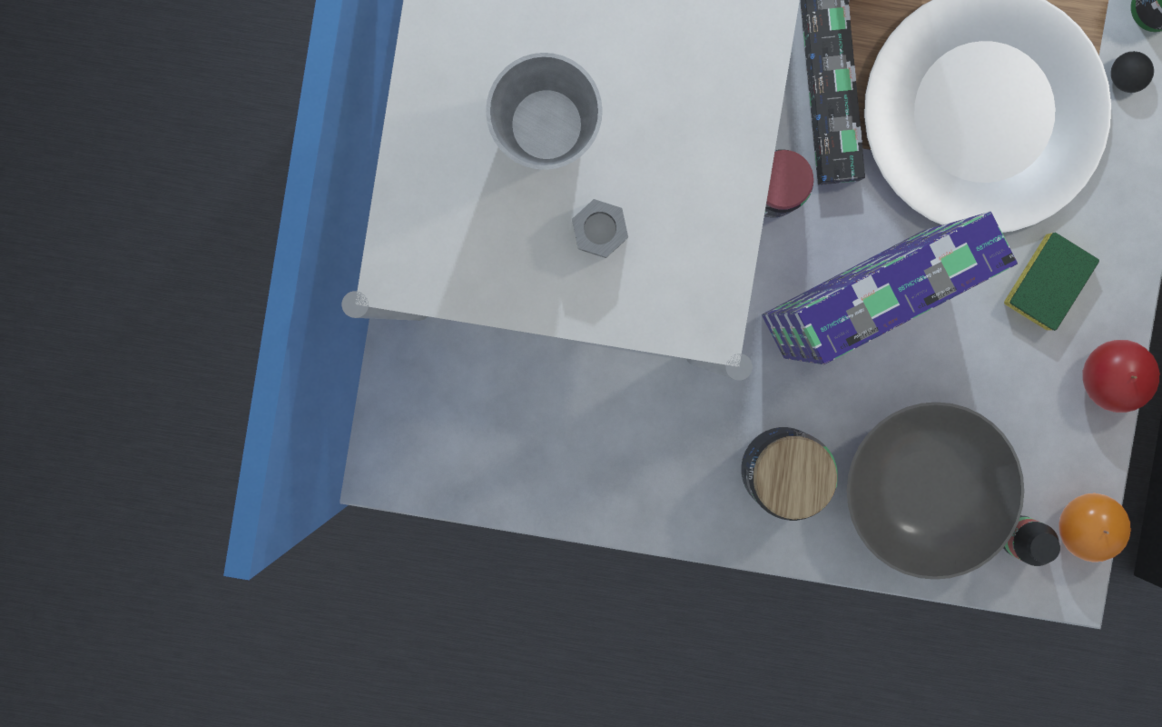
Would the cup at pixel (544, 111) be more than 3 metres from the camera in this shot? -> No.
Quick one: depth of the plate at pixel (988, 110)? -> Looks like 1.69 metres.
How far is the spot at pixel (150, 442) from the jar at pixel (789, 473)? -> The distance is about 1.22 metres.
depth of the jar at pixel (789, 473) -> About 1.59 metres.
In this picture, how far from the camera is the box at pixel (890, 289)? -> 1.41 metres or so.
